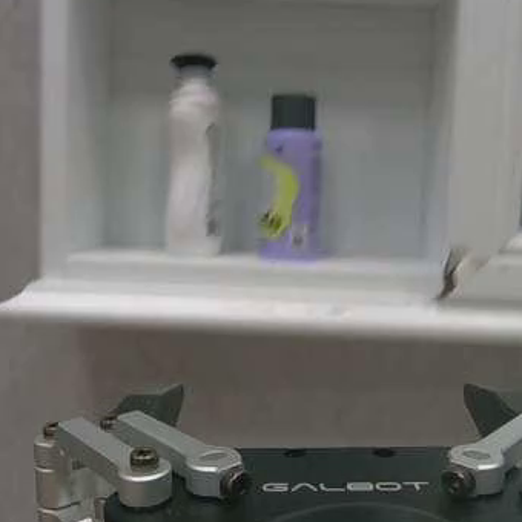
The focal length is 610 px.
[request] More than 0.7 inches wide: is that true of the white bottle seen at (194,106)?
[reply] Yes.
